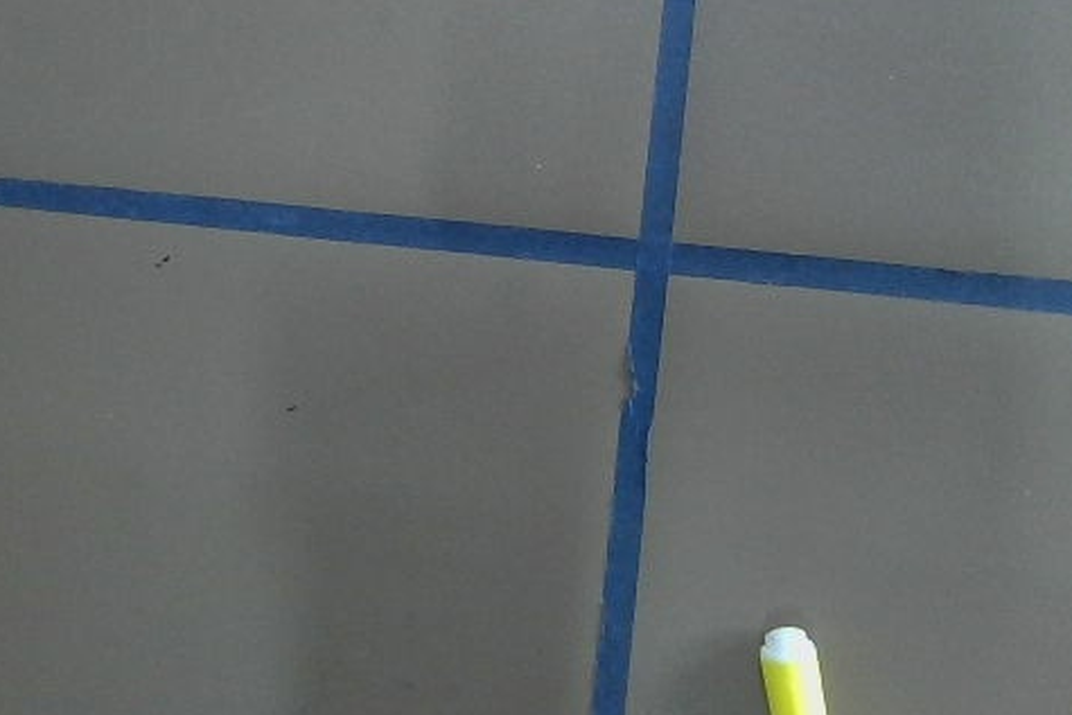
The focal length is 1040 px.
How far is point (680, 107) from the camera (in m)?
0.329
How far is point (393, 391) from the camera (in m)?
0.330
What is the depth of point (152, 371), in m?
0.339
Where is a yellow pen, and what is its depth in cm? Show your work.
Pixel: (786, 655)
Edges: (768, 695), (821, 686)
Size in pixels = sqrt((821 - 768)^2 + (695 - 686)^2) = 54 px
True size ≈ 1.5 cm
Distance from the camera = focal length * true size / size in pixels = 1040 * 1.5 / 54 = 28.9 cm
